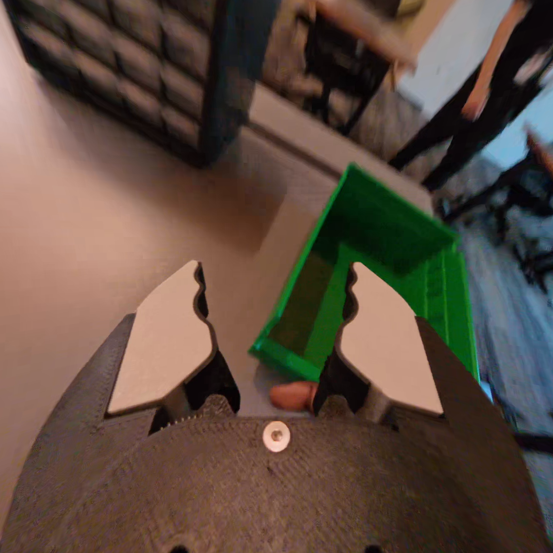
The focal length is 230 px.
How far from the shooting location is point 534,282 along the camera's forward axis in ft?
7.588

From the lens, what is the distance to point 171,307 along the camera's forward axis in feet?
0.295

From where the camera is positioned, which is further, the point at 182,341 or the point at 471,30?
the point at 471,30

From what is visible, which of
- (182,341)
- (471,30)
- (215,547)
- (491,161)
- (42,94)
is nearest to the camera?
(215,547)

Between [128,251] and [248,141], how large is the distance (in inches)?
12.23

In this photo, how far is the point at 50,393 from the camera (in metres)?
0.185

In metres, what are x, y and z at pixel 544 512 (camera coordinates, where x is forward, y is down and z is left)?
(1.191, 1.212, -1.376)

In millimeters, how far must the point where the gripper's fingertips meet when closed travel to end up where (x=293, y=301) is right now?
174

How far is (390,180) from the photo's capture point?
1.940 feet

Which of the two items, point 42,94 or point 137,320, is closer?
point 137,320

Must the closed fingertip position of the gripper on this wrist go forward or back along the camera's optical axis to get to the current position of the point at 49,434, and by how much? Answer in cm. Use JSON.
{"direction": "back", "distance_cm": 9.1}

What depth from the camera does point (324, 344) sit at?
0.979ft

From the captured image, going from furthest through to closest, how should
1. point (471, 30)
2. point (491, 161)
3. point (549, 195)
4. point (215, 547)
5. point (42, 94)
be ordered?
point (491, 161) → point (471, 30) → point (549, 195) → point (42, 94) → point (215, 547)

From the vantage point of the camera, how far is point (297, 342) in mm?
286

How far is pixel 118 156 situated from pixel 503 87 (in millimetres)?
1856

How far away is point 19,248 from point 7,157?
0.121 metres

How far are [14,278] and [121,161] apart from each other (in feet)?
0.613

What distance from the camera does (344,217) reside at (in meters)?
0.396

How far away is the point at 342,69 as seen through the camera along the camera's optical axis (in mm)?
1606

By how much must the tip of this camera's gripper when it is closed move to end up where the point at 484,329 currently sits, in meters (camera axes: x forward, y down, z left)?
(1.507, 0.389, -1.480)

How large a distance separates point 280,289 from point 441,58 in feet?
15.842

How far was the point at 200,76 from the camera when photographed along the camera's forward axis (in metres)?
0.266

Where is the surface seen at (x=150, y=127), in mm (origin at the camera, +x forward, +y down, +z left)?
(330, -212, 179)

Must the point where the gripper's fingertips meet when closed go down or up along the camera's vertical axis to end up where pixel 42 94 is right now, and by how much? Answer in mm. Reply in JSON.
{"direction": "up", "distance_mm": 236}

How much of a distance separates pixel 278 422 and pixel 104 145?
40.4cm

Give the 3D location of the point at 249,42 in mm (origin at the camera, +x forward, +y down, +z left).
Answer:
(283, -285, 32)

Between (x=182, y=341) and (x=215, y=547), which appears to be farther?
(x=182, y=341)
